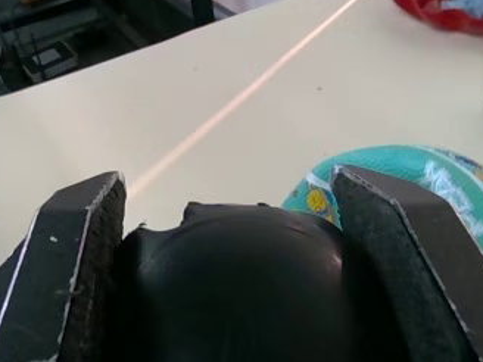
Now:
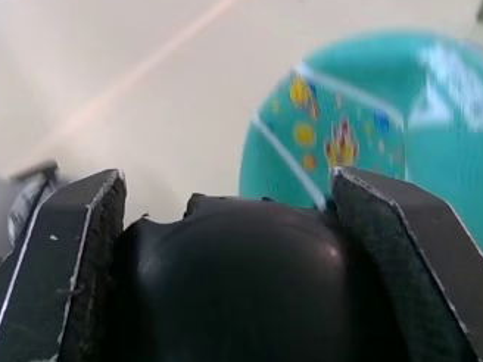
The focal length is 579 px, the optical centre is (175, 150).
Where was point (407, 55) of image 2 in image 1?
[404, 167]
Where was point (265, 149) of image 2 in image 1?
hidden
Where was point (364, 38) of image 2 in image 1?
[367, 149]
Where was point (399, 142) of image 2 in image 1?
hidden
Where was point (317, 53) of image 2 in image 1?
[326, 160]
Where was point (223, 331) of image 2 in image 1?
on the gripper
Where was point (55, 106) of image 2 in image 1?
hidden
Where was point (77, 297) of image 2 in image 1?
on the gripper
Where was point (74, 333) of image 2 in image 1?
on the gripper
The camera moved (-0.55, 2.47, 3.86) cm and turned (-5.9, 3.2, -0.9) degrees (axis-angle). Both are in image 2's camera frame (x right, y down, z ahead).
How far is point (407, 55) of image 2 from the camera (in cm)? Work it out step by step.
Same point in image 1: (404, 167)
Lens distortion: small
Without the rotation = (404, 167) rotated by (5.9, -3.2, 0.9) degrees = (368, 111)
Shift in y = 111 − 55 = 56 px
Pixels from centre = 111 − 150 = -39 px
Depth = (focal length × move down − pixels from centre × move ahead) ÷ shift = (579 × 2.47 − (-39) × 3.86) ÷ 56 = (1430.13 − (-150.54)) ÷ 56 = 1580.67 ÷ 56 = 28.2 cm
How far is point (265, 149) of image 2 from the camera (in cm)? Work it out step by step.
Same point in image 1: hidden, so can't triangulate
Depth ≈ 33.2 cm
